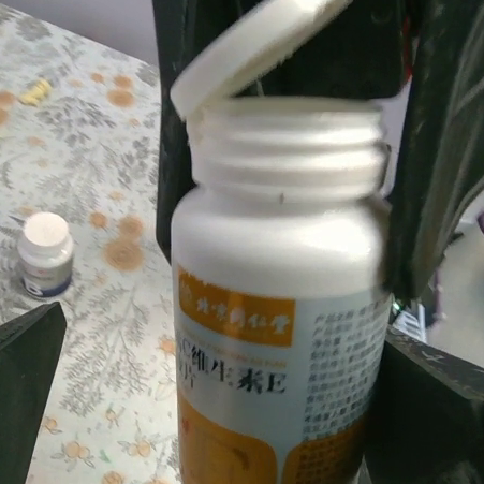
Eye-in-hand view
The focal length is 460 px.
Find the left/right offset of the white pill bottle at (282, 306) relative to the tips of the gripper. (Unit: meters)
0.016 meters to the right to line up with the white pill bottle at (282, 306).
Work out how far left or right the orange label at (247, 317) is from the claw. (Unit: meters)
Close to 0.010 meters to the right.
